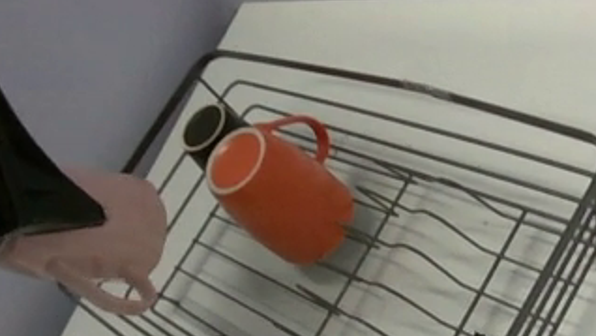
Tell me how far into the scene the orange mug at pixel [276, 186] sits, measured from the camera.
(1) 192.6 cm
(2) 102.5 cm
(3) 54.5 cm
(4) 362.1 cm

(3) 54.5 cm

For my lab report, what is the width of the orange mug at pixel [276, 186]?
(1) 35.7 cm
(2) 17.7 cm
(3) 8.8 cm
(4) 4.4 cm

(3) 8.8 cm

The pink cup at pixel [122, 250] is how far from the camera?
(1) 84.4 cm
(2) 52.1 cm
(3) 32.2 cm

(2) 52.1 cm

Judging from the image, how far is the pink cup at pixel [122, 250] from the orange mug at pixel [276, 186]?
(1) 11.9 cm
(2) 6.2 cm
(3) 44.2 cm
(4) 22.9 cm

(1) 11.9 cm

